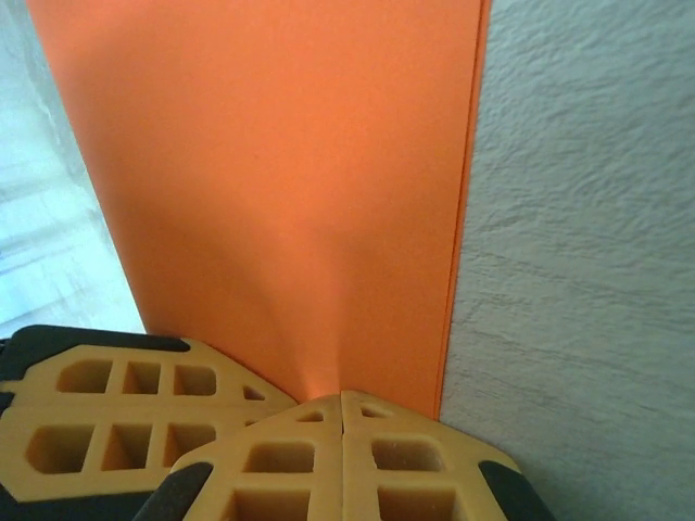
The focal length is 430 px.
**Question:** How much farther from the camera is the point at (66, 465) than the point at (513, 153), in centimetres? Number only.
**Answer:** 3.9

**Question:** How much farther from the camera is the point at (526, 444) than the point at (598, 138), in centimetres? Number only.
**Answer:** 2.2

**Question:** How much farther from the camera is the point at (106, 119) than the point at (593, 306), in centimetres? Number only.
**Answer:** 6.4

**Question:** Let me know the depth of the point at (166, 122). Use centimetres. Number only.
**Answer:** 9.4

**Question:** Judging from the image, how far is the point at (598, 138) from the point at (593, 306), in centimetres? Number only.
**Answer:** 1.8

